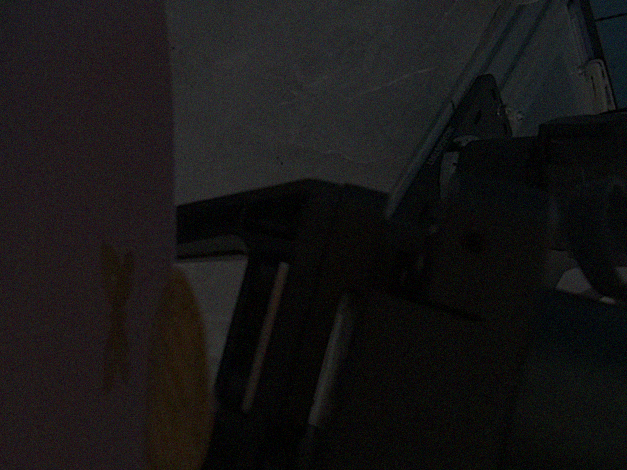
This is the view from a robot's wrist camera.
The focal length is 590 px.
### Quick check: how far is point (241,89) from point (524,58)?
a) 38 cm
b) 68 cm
a

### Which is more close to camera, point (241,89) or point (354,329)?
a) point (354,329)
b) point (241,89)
a

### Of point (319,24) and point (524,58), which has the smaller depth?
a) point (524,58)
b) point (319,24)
b

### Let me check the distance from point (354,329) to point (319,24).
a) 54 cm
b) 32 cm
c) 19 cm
b

